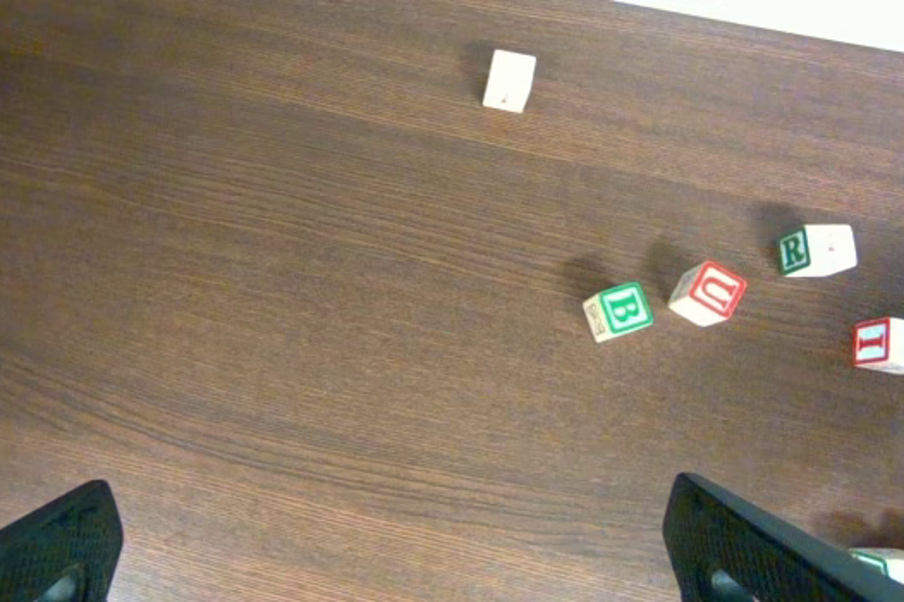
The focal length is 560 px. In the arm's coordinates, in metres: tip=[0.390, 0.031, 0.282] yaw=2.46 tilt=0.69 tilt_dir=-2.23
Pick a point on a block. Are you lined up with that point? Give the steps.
Block: at (710, 289)
Spot straight below the gripper: (400, 459)
Error right in the picture ≈ 0.205 m
Error up in the picture ≈ 0.112 m
Picture right, in the arm's axes = (cos(yaw), sin(yaw)) = (cos(2.46), sin(2.46)) = (-0.777, 0.630)
Picture up, in the arm's axes = (-sin(yaw), cos(yaw)) = (-0.630, -0.777)
Move = error right · picture right + error up · picture up = 0.205 · (-0.777, 0.630) + 0.112 · (-0.630, -0.777) = (-0.230, 0.042) m
Target = tip + move = (0.390, 0.031) + (-0.230, 0.042) = (0.160, 0.073) m
Length of the move = √((-0.230)² + 0.042²) = 0.234 m
Lined up (within 0.02 m)? 0.234 ≥ 0.02, so no
